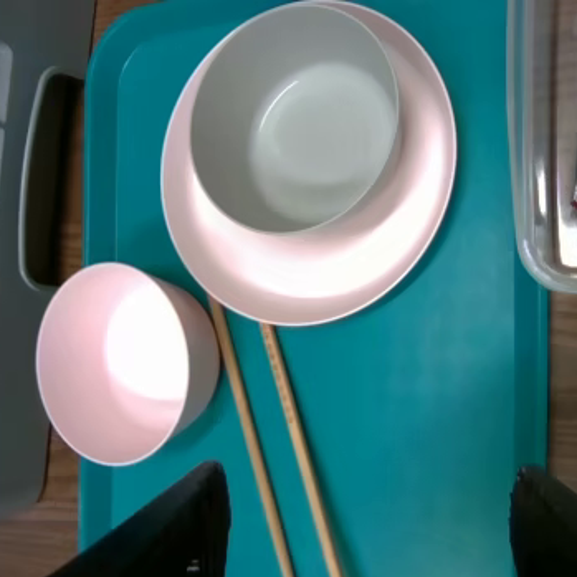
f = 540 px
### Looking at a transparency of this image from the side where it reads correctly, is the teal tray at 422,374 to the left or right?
right

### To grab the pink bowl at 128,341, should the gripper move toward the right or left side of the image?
left

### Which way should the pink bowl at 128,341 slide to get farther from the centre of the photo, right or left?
left

